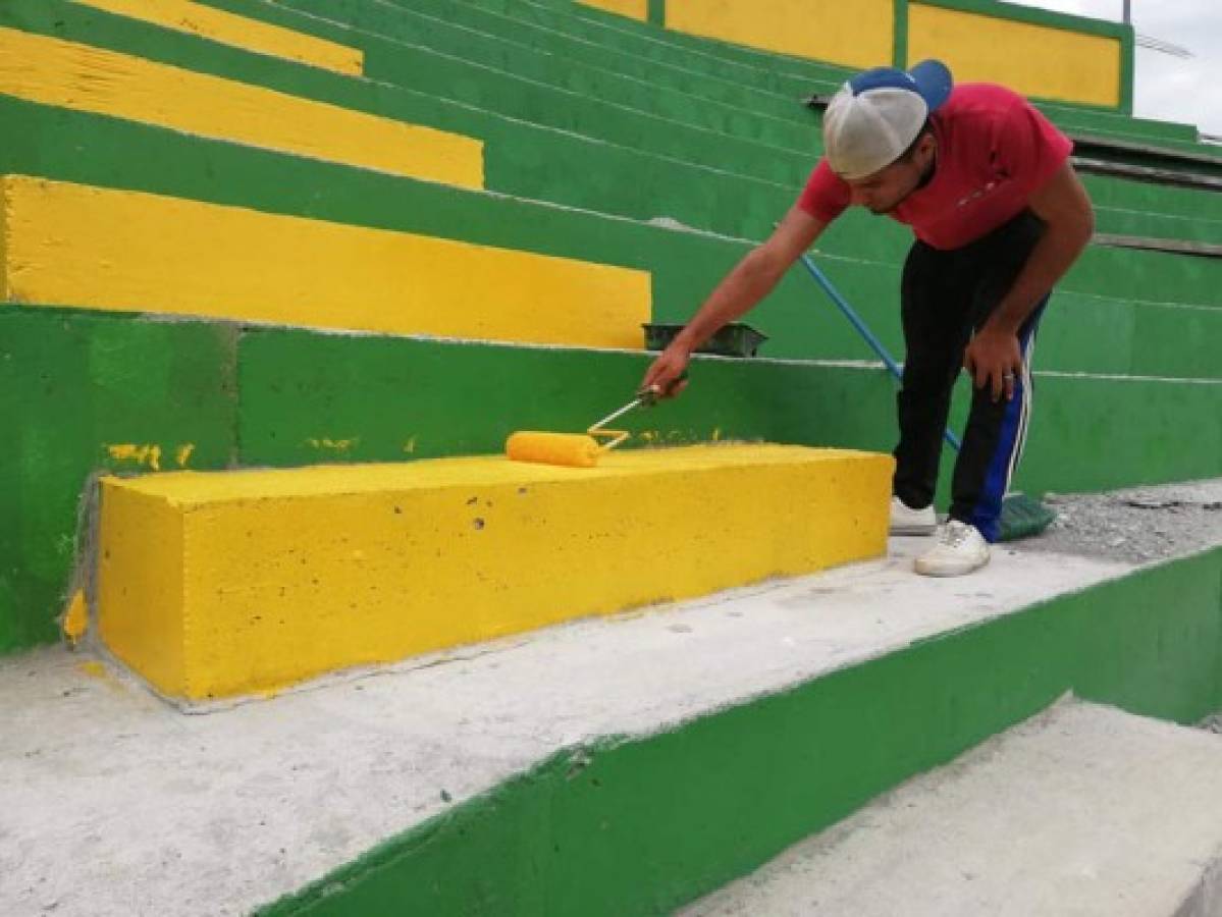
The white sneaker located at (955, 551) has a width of 0.4 feet.
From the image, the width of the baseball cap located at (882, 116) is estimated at 0.6 feet.
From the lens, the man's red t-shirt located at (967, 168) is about 11.6 feet away.
